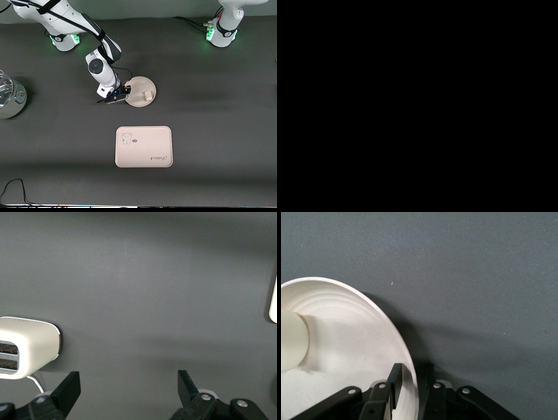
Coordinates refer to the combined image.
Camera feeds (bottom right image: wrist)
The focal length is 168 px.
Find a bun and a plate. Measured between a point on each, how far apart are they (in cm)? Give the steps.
Bun: pixel (291, 339), depth ≈ 16.5 cm
Plate: pixel (346, 329), depth ≈ 16.8 cm
Gap across the image ≈ 5.4 cm
Depth gap = 16.8 - 16.5 = 0.3 cm
Total distance = sqrt(gap across the image^2 + depth gap^2) = sqrt(5.4^2 + 0.3^2) = 5.4 cm
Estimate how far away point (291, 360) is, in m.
0.167
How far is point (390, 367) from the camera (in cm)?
16.2
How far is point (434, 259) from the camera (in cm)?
14.9
